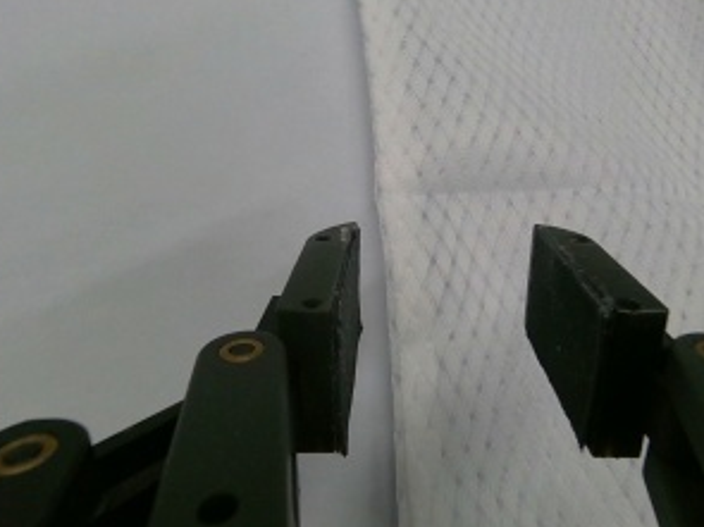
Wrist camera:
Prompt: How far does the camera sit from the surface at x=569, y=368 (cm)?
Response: 8.2 centimetres

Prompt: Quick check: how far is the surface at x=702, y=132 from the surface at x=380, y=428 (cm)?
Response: 15.0 centimetres

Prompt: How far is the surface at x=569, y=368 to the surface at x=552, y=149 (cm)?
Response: 9.8 centimetres

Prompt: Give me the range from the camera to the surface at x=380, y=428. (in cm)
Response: 12.6 centimetres

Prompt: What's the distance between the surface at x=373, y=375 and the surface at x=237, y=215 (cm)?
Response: 5.5 centimetres

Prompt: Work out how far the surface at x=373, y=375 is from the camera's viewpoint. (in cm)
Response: 13.0 centimetres

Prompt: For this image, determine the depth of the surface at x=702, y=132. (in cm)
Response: 17.0 centimetres

